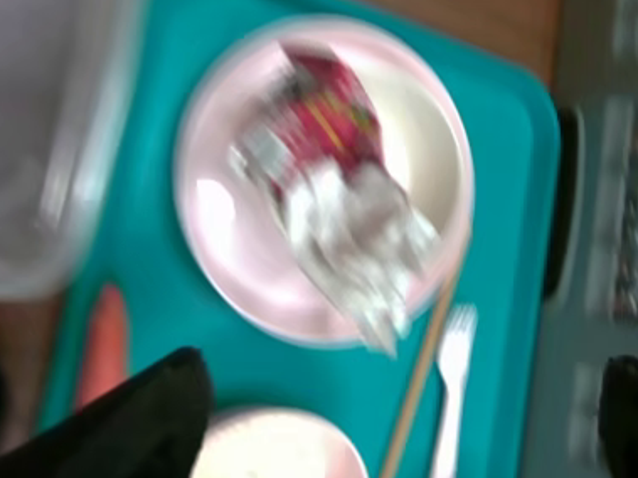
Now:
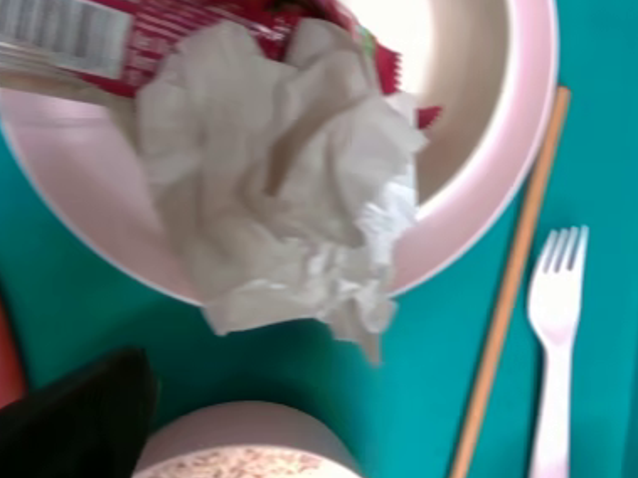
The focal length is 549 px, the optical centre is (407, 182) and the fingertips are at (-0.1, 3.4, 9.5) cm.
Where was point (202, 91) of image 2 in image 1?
[319, 196]
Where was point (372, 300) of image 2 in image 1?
[398, 311]
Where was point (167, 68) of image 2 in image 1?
[298, 180]
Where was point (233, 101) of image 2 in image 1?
[331, 203]
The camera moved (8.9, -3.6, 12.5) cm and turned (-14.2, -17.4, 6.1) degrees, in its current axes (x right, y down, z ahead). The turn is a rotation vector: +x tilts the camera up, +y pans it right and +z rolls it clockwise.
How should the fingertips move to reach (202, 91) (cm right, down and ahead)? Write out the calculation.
In image 1: (319, 196)
Lens distortion: small
With the camera's turn undone = (319, 196) rotated by (14.2, 17.4, -6.1) degrees = (482, 58)
Shift in x = 482 - 202 = 280 px
Pixels from centre = 482 - 407 = 75 px
Depth = (focal length × move right - pixels from centre × move ahead) / shift = (549 × 8.9 - 75 × 12.5) / 280 = (4886.1 - 937.5) / 280 = 3948.6 / 280 = 14.1 cm
Right of the camera = (x - centre x) × depth / focal length = (202 - 407) × 14.1 / 549 = -5.3 cm
Down from the camera = (y - centre y) × depth / focal length = (91 - 182) × 14.1 / 549 = -2.3 cm
From the fingertips = (right, down, depth) - fingertips = (-5.3, -2.3, 14.1) - (-0.1, 3.4, 9.5) = (-5.2, -5.7, 4.6) cm
Is that point where the fingertips would close? no
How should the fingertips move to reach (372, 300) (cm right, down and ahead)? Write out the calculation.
In image 1: (398, 311)
Lens distortion: small
With the camera's turn undone = (398, 311) rotated by (14.2, 17.4, -6.1) degrees = (575, 166)
Shift in x = 575 - 372 = 203 px
Pixels from centre = 575 - 407 = 168 px
Depth = (focal length × move right - pixels from centre × move ahead) / shift = (549 × 8.9 - 168 × 12.5) / 203 = (4886.1 - 2100) / 203 = 2786.1 / 203 = 13.7 cm
Right of the camera = (x - centre x) × depth / focal length = (372 - 407) × 13.7 / 549 = -0.9 cm
Down from the camera = (y - centre y) × depth / focal length = (300 - 182) × 13.7 / 549 = 2.9 cm
From the fingertips = (right, down, depth) - fingertips = (-0.9, 2.9, 13.7) - (-0.1, 3.4, 9.5) = (-0.8, -0.5, 4.2) cm
Is that point where the fingertips would close? no
